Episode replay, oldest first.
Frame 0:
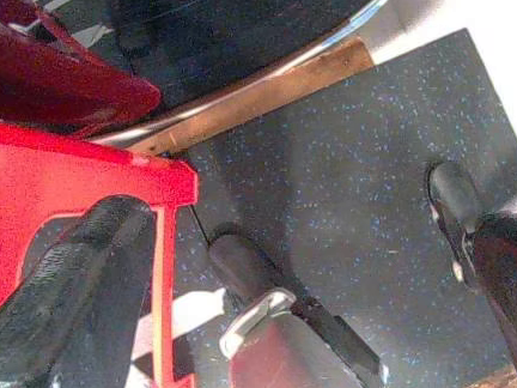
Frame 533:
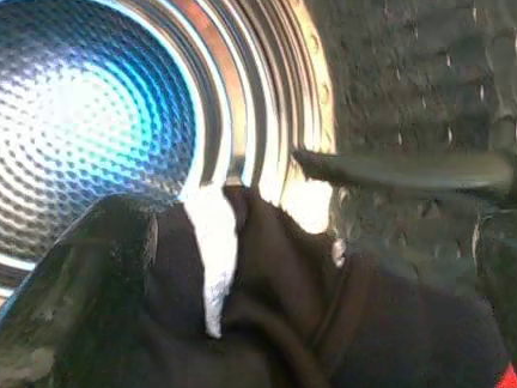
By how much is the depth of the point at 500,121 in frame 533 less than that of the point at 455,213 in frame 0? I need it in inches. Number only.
12.0
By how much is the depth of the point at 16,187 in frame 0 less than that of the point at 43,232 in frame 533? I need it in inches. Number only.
9.9
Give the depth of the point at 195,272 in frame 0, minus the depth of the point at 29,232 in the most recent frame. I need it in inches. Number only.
5.6
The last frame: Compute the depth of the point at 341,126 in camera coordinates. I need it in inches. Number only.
23.5
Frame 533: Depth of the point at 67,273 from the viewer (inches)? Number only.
2.6
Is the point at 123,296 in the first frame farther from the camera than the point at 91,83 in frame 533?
no
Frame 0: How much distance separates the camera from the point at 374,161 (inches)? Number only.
27.6
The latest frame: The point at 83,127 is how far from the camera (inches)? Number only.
22.5
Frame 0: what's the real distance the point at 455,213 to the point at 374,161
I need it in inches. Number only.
5.2
